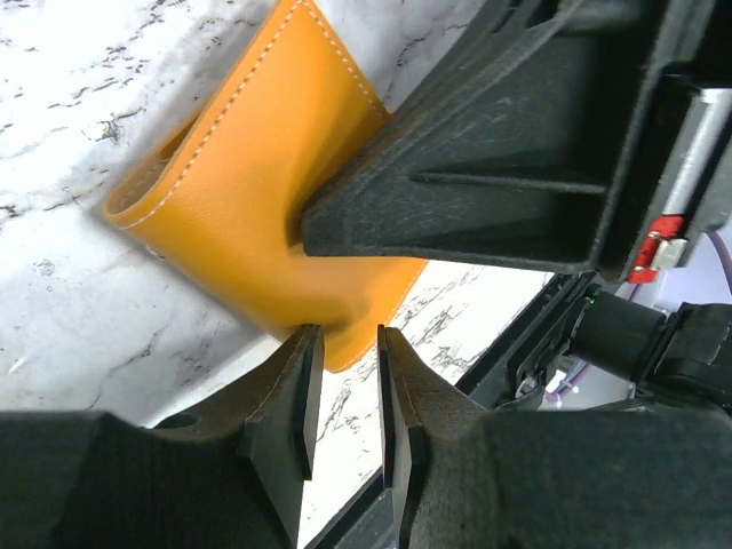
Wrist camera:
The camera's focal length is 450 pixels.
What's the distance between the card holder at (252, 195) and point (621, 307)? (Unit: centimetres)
33.7 cm

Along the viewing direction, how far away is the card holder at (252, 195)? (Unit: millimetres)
115 mm

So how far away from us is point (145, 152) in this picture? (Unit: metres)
0.108 m

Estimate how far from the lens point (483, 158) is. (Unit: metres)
0.116 m

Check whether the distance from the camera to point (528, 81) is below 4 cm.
no

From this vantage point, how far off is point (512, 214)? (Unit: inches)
5.0 in

